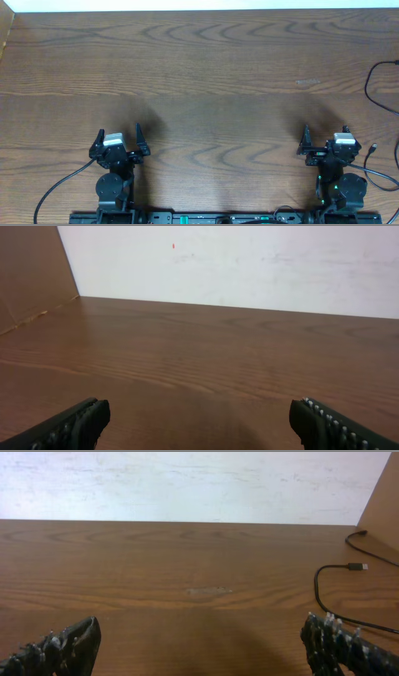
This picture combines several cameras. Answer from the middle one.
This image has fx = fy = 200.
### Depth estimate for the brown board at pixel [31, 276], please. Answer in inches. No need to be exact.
21

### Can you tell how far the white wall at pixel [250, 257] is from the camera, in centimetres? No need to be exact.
54

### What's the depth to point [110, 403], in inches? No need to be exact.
12

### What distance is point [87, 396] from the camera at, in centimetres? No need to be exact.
32

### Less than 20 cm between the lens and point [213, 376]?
no

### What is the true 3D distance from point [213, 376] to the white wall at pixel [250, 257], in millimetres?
353

